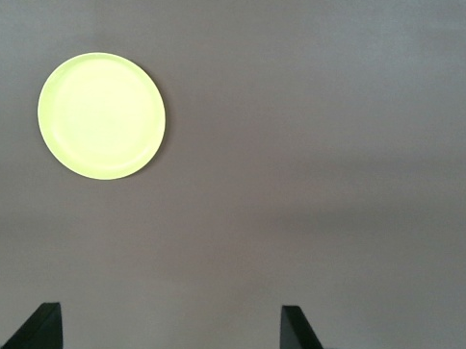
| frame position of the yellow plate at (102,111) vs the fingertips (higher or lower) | higher |
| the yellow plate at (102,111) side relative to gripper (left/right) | left |
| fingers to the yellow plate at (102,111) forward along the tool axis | 16.1 inches |
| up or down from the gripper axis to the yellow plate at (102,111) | up |
